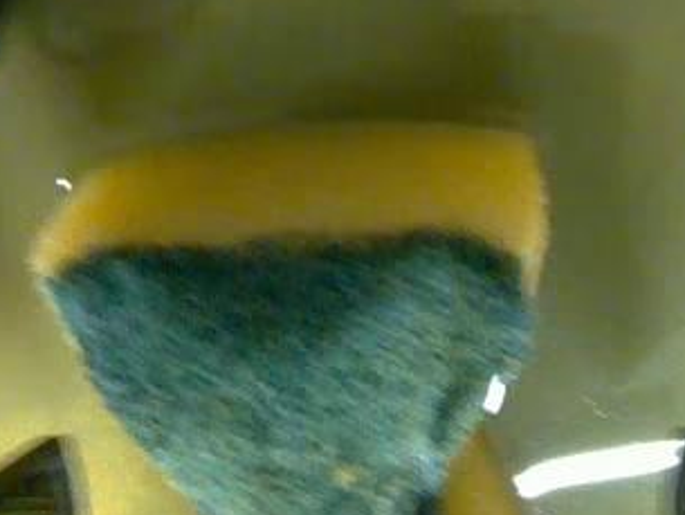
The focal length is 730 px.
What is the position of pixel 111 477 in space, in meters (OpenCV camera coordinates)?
(-0.037, 0.035, 0.120)

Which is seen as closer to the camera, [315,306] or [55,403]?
[315,306]

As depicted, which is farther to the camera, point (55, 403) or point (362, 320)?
point (55, 403)

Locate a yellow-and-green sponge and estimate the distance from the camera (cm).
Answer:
(299,327), 7.9 cm

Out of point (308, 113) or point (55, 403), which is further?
point (55, 403)

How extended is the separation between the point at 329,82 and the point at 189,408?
4.1cm

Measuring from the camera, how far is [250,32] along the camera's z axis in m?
0.084

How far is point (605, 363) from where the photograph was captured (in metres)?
0.107

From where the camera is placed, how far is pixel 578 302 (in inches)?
4.00

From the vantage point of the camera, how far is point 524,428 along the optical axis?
0.113 m

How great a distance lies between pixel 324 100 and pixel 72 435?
67mm

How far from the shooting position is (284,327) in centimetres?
7.9

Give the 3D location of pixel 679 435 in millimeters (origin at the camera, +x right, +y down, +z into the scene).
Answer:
(53, 28, 113)

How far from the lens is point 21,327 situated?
0.347 ft

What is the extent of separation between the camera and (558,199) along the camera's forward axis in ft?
0.308

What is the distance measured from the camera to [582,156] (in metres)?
0.091
